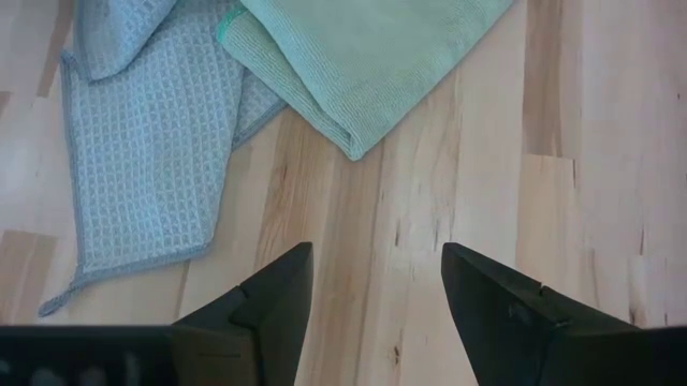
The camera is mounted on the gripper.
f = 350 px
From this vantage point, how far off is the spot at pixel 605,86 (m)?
0.259 metres
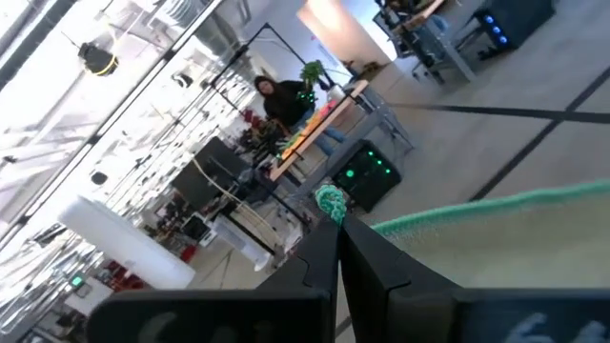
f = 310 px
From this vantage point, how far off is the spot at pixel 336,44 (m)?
4.802 metres
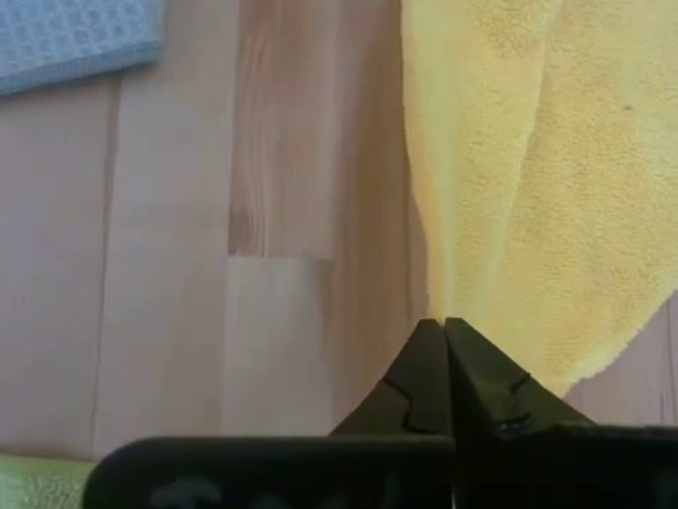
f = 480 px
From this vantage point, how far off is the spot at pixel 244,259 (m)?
0.201 metres
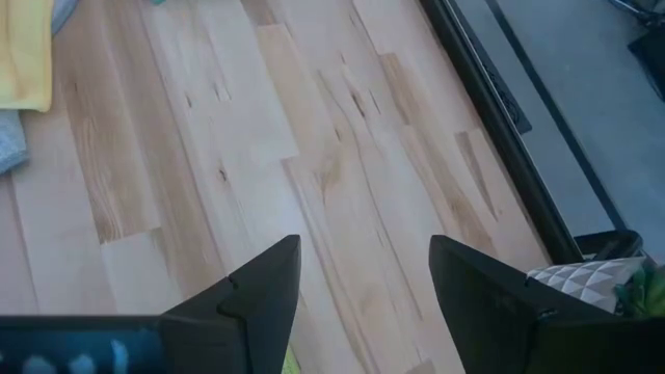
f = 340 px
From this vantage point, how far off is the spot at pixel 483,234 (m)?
0.353 metres
